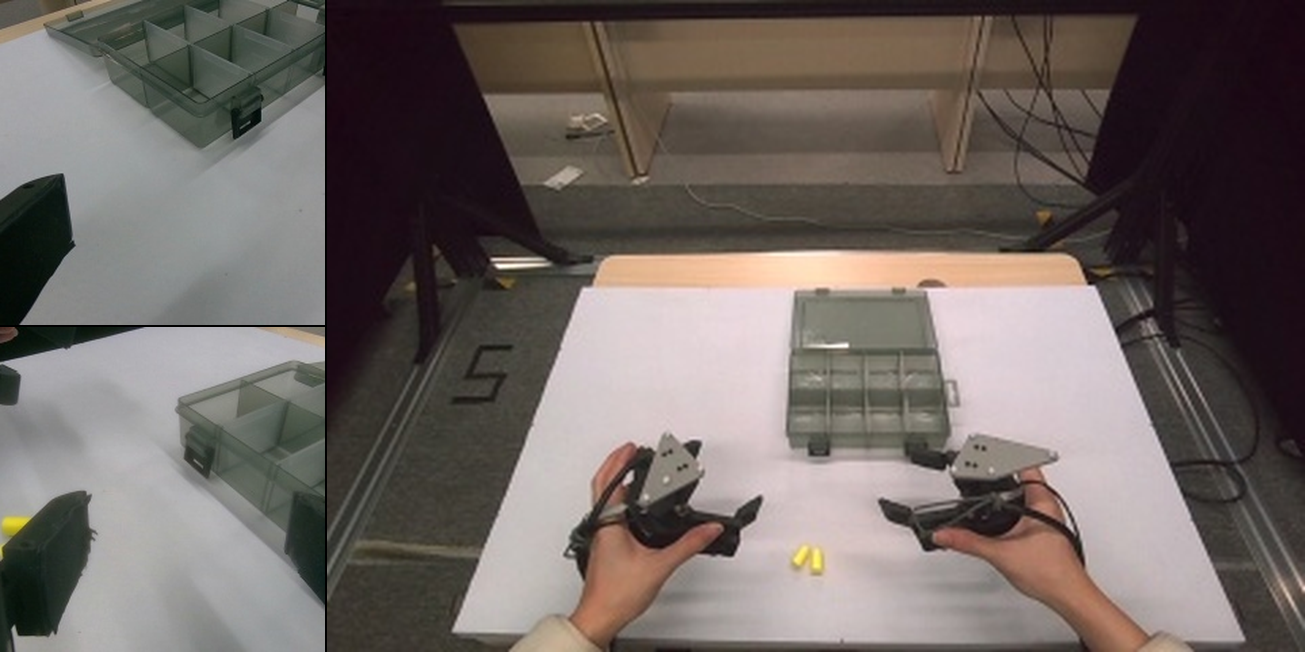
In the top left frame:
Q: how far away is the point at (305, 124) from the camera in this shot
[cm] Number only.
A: 22.2
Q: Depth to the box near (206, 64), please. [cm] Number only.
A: 22.7
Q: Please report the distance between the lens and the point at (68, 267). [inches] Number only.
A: 6.5
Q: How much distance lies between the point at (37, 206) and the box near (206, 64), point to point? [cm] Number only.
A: 18.7
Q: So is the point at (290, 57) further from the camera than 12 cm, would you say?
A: yes
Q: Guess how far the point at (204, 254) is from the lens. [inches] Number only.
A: 6.4
